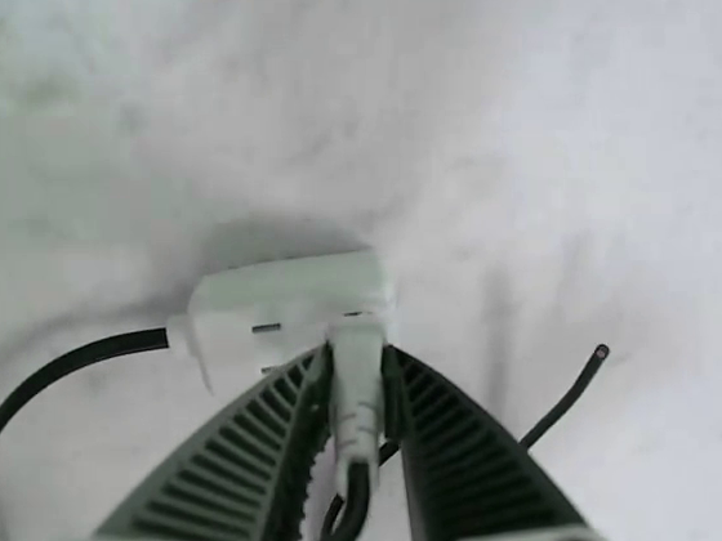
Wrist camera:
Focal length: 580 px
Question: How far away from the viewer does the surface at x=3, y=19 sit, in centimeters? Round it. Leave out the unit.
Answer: 13

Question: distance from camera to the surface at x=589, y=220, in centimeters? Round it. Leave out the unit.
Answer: 17

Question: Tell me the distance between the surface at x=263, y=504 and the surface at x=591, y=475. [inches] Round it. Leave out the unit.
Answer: 7

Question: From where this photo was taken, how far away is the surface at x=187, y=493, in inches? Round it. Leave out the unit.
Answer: 3

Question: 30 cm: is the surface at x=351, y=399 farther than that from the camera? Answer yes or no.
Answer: no

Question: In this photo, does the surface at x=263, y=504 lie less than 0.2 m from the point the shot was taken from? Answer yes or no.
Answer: yes

